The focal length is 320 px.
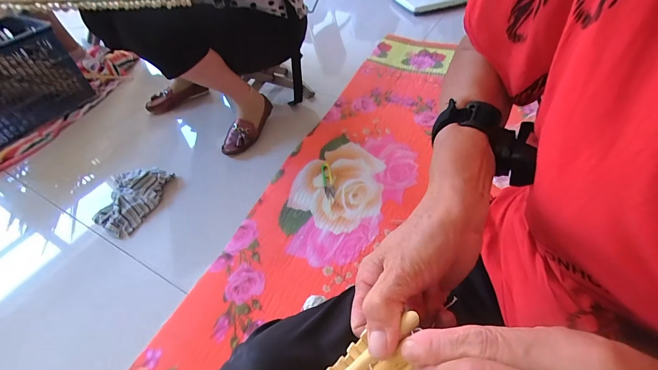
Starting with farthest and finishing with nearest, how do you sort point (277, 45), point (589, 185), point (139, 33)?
point (277, 45), point (139, 33), point (589, 185)

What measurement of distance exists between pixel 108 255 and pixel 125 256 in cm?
5.1

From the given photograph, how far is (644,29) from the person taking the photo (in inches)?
6.42

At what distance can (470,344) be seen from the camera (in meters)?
0.162

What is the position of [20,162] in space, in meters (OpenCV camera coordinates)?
(-1.009, -0.073, 1.034)

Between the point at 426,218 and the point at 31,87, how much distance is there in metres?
1.379

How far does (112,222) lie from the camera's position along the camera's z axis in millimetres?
785

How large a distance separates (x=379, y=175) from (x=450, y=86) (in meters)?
0.498

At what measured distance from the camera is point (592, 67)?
18.9 cm

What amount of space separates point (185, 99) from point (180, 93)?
0.120ft

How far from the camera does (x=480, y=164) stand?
0.860ft

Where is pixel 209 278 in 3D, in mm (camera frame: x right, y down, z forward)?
(-253, 198, 668)

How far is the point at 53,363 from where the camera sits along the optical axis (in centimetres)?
65.5

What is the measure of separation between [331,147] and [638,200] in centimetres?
75.0

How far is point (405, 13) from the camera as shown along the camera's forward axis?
1.512 metres

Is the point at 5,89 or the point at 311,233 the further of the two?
the point at 5,89

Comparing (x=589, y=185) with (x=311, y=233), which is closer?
(x=589, y=185)

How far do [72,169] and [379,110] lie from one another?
1.127m

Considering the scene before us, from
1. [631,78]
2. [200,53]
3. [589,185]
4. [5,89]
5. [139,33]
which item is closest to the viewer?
[631,78]

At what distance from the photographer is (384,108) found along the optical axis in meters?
1.009

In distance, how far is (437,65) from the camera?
3.809 feet

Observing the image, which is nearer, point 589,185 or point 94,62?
point 589,185

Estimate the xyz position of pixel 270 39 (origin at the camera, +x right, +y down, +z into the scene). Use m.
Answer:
(-0.159, -0.396, 0.857)
